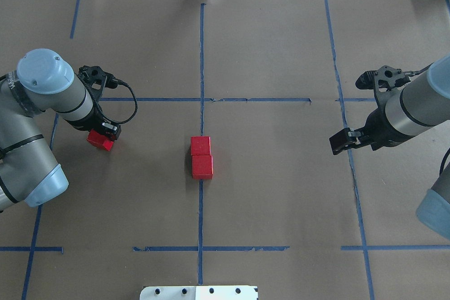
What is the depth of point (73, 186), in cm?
80.4
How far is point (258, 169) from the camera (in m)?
0.83
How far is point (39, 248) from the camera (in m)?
0.76
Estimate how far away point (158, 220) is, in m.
0.78
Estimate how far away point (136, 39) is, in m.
0.97
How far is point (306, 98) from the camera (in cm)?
90.0
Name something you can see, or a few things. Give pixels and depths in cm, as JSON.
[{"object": "red block", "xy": [200, 145], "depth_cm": 79.4}, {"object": "red block from side", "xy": [202, 165], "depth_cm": 77.9}]
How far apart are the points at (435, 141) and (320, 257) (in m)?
0.46
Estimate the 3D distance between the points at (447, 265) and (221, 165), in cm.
58.9
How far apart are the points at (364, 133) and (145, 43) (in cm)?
68.0
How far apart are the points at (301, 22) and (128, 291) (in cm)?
90.2
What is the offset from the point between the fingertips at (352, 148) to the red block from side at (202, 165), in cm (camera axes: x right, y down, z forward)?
-33.1, 4.5, 8.8
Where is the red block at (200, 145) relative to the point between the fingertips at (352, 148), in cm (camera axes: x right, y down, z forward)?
-33.7, -0.4, 10.3
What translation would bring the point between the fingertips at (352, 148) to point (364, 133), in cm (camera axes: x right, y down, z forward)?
-2.6, -3.0, -10.8
